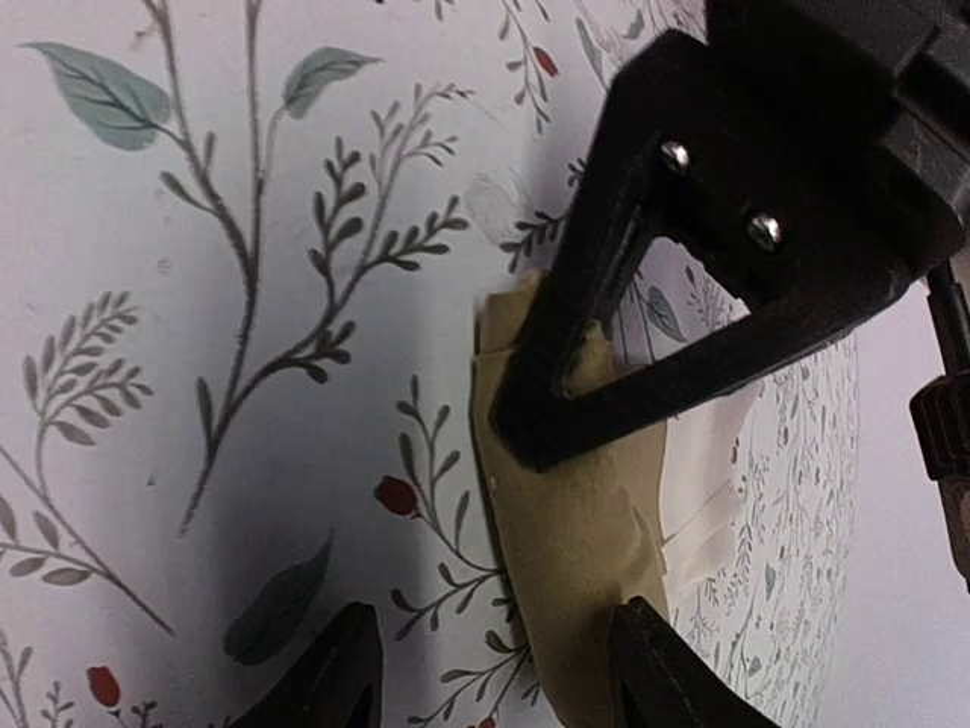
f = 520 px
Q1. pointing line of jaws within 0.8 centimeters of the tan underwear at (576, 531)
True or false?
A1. False

